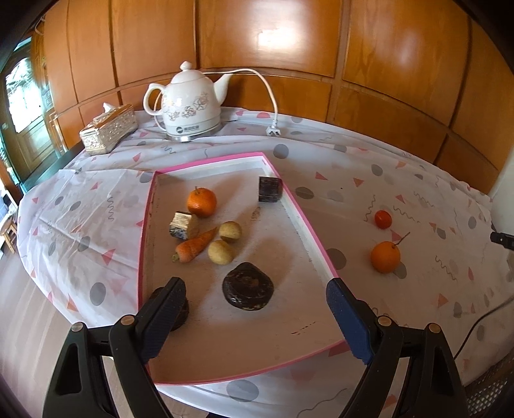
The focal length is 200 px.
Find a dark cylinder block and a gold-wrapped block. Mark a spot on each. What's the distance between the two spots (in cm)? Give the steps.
Dark cylinder block: at (270, 189), depth ~ 25.5 cm
Gold-wrapped block: at (183, 225), depth ~ 21.3 cm
Gap in the image plane ~ 11.1 cm
Depth gap = 25.5 - 21.3 = 4.2 cm
Total distance = sqrt(gap in the image plane**2 + depth gap**2) = sqrt(11.1**2 + 4.2**2) = 11.9 cm
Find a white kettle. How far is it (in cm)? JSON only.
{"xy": [190, 106], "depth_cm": 36.9}
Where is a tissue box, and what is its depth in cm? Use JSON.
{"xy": [107, 128], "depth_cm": 39.5}
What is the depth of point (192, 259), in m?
0.22
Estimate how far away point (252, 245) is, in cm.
23.3
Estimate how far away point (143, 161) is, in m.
0.37
